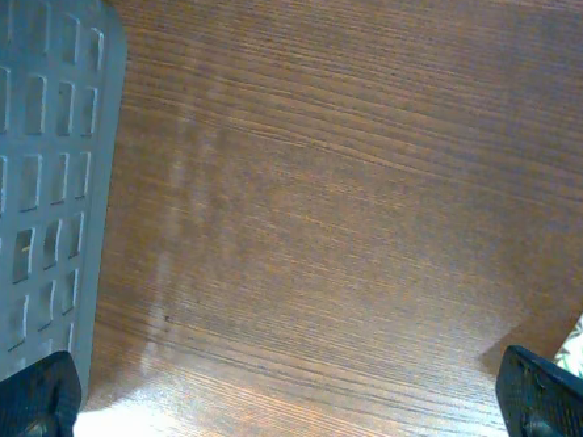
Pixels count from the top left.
**Question:** Which is the more distant of the point at (22, 337) and the point at (285, 424)?
**Answer:** It would be the point at (285, 424).

**Question:** What's the z-distance of the point at (395, 164) from the camera?
**Answer:** The point at (395, 164) sits about 10.5 inches away.

**Question:** What's the range from the camera to the point at (452, 410)?
**Answer:** 11.1 inches or so.

**Question:** What's the distance from my viewpoint to the point at (260, 93)?
**Answer:** Somewhere near 11.0 inches.

**Question:** If I'm looking through this camera, how far away is the point at (277, 239)?
**Answer:** The depth is 11.4 inches.

